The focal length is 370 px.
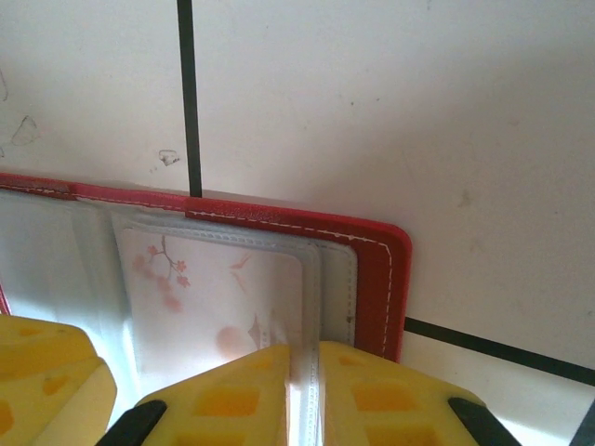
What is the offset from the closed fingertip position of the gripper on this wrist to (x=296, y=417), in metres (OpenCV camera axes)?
(-0.002, 0.018, 0.007)

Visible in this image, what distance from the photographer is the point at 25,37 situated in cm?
10.1

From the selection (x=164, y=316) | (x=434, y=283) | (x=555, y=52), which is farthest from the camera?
(x=164, y=316)

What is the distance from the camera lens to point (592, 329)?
0.231ft

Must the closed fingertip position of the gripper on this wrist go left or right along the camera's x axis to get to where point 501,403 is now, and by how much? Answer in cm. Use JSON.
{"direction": "right", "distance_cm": 4.5}

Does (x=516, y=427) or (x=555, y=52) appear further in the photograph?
(x=516, y=427)

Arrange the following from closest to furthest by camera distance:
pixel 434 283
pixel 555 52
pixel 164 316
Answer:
pixel 555 52, pixel 434 283, pixel 164 316

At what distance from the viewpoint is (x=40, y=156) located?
0.117 metres

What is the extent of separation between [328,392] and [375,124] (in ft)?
0.169

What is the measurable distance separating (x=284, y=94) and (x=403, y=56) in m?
0.025

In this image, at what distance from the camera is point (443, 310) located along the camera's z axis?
3.20 inches

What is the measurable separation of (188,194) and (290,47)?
0.046m

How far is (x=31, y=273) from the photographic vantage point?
13.1 cm

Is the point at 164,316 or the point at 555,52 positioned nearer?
the point at 555,52

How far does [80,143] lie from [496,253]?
113 mm

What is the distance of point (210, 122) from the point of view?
87 millimetres

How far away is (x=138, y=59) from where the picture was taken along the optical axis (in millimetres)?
89

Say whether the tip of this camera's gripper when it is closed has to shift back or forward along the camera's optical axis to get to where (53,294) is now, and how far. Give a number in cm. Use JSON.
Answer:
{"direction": "forward", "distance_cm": 3.6}

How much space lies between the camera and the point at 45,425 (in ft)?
0.246

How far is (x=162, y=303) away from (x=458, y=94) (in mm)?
91

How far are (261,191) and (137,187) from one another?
41 mm

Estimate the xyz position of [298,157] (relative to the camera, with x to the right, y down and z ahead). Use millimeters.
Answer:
(0, -15, 82)

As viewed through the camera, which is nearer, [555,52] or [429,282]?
[555,52]

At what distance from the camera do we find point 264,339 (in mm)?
94

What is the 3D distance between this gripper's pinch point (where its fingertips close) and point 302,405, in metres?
0.014

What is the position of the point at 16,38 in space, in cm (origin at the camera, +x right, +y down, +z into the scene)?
(-7.9, -5.3, 10.2)

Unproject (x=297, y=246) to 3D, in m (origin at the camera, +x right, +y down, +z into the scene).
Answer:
(0.000, 0.004, 0.082)
